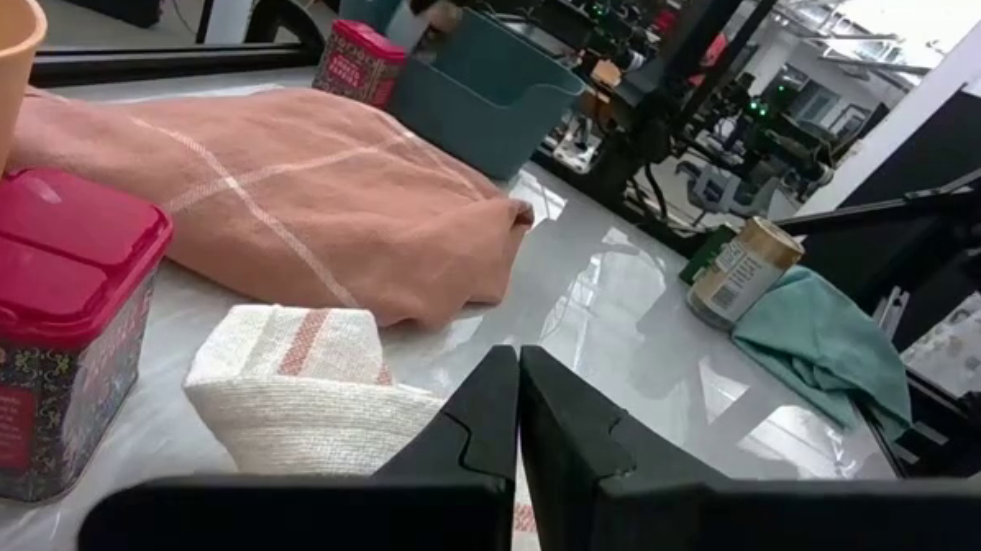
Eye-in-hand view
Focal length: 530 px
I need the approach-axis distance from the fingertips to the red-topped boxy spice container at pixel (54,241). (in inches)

1.7 in

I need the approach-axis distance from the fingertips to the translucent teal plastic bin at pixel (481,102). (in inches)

15.5 in

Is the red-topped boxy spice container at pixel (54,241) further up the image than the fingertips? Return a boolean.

true

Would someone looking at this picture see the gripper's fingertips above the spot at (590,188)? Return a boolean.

false

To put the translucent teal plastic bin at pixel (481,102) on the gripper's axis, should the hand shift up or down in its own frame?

up

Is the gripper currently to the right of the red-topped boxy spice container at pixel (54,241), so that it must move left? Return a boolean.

true

